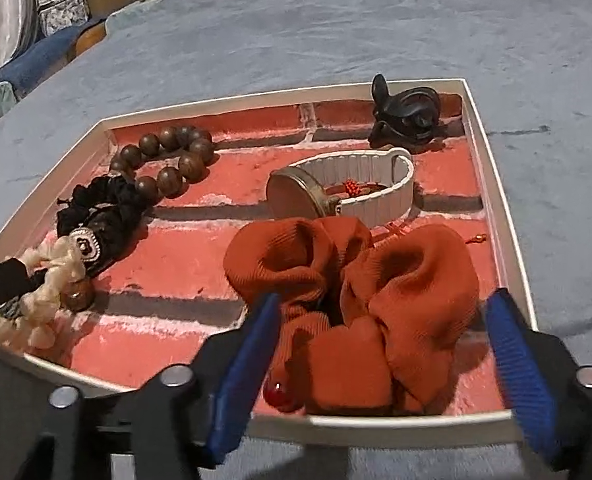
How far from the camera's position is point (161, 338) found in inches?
7.73

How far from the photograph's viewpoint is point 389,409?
0.395ft

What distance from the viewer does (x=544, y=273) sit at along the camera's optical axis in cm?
17.1

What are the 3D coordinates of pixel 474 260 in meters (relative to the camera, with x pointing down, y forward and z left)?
(0.011, 0.184, -0.086)

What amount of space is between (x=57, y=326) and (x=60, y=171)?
153 mm

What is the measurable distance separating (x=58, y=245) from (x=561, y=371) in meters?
0.25

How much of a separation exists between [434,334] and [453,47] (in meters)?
0.38

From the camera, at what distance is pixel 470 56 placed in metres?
0.36

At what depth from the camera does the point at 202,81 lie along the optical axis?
1.477 feet

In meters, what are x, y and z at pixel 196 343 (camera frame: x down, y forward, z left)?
(0.050, 0.190, 0.049)

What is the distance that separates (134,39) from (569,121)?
0.81m

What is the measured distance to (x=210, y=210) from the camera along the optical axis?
10.36 inches

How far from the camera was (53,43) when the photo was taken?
145.7cm

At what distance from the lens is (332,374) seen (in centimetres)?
12.3

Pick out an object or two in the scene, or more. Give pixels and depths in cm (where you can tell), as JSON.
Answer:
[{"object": "red bead", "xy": [278, 393], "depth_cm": 13.0}, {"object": "white-rimmed tray", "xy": [502, 205], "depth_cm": 16.5}, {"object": "orange scrunchie", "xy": [374, 297], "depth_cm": 13.3}, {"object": "cream scrunchie", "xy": [47, 288], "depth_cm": 19.6}, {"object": "white-strapped watch", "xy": [347, 189]}, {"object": "brown bead bracelet", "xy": [166, 159]}]

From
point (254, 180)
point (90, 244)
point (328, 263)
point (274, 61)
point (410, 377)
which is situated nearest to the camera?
point (410, 377)

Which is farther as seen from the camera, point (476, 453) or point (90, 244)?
point (90, 244)

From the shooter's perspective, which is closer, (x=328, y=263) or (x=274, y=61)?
(x=328, y=263)
